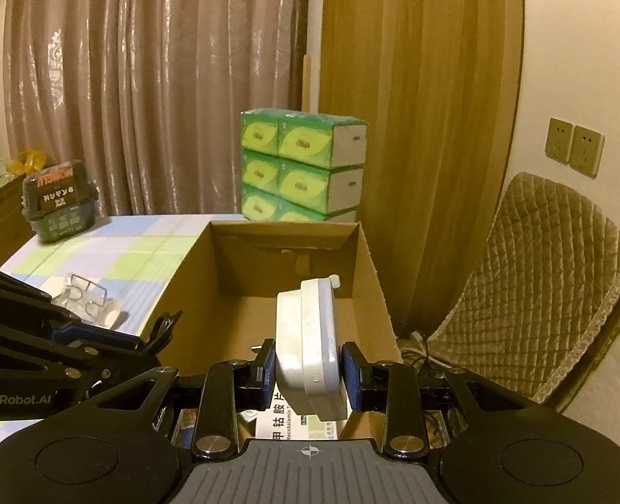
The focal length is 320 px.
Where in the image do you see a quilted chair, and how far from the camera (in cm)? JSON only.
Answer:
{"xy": [544, 282], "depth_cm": 50.4}

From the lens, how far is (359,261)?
421 millimetres

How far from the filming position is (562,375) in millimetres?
403

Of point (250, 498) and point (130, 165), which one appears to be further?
point (130, 165)

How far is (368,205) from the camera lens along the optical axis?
75.3 cm

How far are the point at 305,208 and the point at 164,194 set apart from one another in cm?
119.2

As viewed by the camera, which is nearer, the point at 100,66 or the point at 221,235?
the point at 221,235

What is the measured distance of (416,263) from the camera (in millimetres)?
840

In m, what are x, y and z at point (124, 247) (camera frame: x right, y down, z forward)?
(-0.385, -0.014, 0.611)

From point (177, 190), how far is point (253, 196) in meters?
0.99

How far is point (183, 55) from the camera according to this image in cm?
122.4

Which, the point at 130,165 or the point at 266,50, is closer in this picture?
the point at 266,50

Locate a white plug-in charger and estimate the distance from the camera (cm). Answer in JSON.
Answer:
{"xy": [311, 348], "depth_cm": 11.7}

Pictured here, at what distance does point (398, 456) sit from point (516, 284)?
68.1 cm

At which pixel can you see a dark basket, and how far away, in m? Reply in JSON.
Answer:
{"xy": [59, 207], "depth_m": 0.589}

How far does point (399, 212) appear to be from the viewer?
30.17 inches

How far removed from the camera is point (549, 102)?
52.4 cm

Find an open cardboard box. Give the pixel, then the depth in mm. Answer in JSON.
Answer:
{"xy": [372, 269], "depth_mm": 335}

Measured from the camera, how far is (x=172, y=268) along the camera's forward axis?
55.1cm

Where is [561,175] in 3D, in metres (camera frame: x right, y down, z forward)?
(0.511, -0.165, 0.521)

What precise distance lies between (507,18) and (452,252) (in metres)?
0.64
